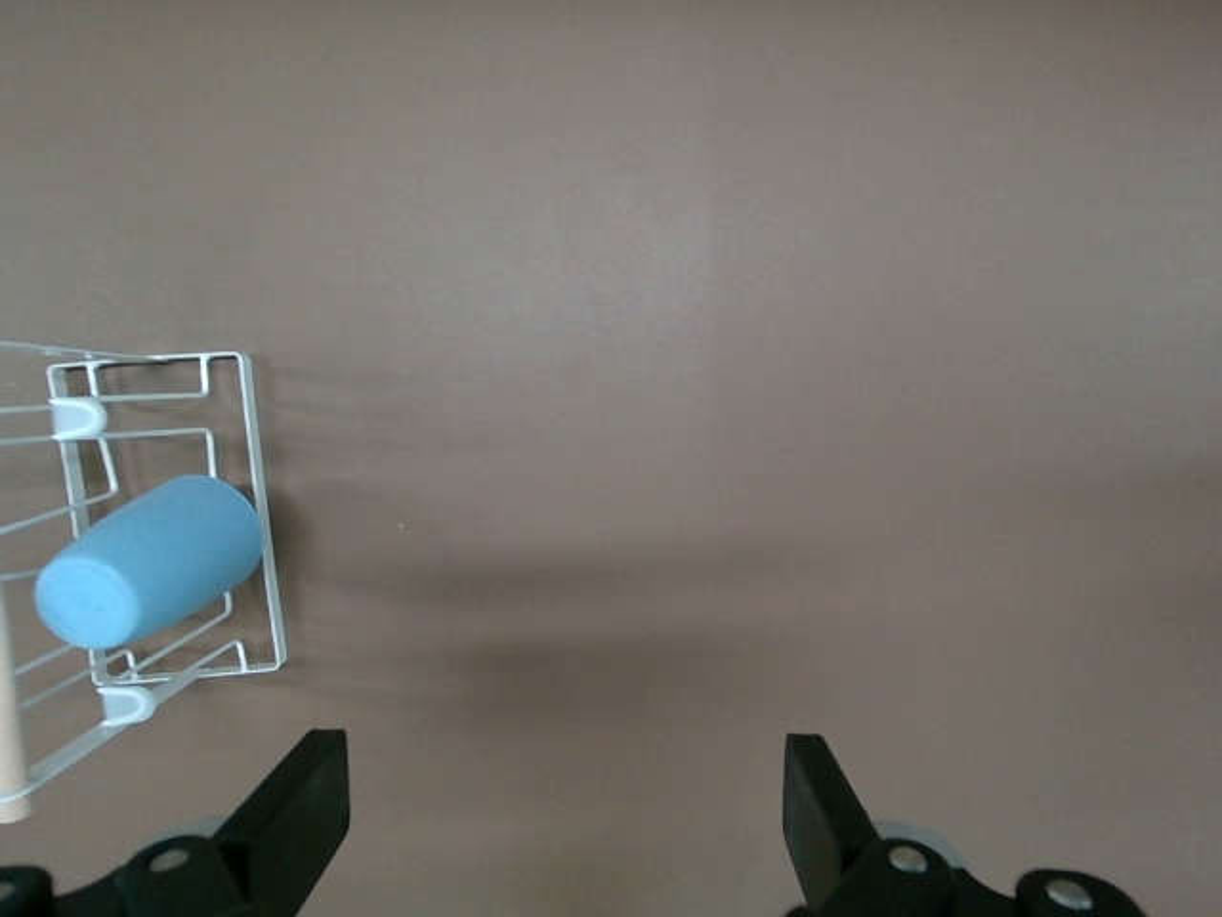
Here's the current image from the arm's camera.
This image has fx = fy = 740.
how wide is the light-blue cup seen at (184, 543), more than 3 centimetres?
yes
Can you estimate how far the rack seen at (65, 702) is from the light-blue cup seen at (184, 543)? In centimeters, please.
approx. 24.1 centimetres
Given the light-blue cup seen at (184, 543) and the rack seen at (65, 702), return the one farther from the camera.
the rack
